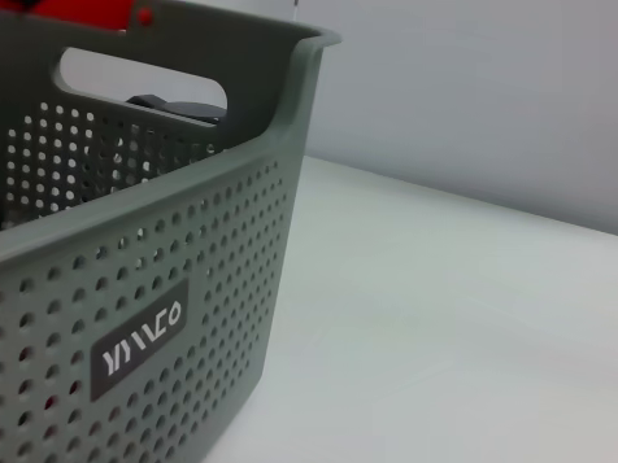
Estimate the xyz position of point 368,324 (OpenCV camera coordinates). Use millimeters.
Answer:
(40, 64, 541)

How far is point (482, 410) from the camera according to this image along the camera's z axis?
1.496ft

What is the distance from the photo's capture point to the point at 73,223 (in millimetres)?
207

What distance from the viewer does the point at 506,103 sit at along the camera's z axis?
0.869 meters

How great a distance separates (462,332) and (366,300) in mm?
72

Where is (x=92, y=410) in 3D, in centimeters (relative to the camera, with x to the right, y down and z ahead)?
(-6.9, 5.7, 24.9)

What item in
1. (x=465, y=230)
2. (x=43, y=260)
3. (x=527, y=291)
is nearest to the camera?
(x=43, y=260)

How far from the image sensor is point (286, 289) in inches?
22.65

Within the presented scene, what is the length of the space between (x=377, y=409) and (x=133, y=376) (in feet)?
0.671

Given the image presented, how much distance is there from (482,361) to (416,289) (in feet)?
0.353

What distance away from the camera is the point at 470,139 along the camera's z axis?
2.935 ft

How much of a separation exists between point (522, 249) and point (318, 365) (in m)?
0.332

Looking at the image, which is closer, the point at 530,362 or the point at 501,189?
the point at 530,362

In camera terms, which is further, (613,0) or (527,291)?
(613,0)

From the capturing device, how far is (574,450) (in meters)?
0.432

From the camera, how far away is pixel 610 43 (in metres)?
0.817

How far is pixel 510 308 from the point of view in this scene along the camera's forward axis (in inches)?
23.84

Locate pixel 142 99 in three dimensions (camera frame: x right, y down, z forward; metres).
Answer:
(-0.113, -0.090, 0.535)

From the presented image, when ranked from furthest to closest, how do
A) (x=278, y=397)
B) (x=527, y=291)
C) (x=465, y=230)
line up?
(x=465, y=230) > (x=527, y=291) > (x=278, y=397)

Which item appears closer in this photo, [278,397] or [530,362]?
[278,397]

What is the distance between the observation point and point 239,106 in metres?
0.436

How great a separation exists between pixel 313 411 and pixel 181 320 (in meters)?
0.157

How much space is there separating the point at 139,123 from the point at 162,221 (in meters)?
0.221
